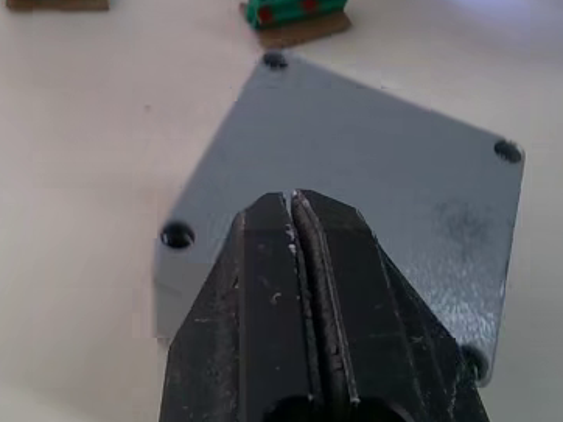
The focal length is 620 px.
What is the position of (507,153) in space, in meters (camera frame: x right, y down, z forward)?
(0.060, -0.016, 0.166)

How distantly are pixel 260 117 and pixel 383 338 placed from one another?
0.099 metres

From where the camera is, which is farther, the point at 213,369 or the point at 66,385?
the point at 66,385

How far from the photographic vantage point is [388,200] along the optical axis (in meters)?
0.148

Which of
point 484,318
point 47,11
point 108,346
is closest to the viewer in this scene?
point 484,318

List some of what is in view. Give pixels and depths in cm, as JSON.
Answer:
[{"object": "lid", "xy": [358, 181], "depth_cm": 15.0}]

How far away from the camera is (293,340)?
0.208ft

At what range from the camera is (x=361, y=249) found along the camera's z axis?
76 millimetres

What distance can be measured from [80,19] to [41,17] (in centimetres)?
1.5

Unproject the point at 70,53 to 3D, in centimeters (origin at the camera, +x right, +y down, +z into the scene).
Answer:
(-8.1, -6.0, 22.6)

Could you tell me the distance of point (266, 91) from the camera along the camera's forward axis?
0.524ft

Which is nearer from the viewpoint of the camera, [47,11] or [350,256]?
[350,256]

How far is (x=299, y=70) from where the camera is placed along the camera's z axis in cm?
16.6

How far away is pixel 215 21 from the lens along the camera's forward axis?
0.251 m

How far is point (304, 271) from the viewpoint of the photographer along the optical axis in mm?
73

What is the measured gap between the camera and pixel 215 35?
0.247 m

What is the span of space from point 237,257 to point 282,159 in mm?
78

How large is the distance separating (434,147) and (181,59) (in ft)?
0.386
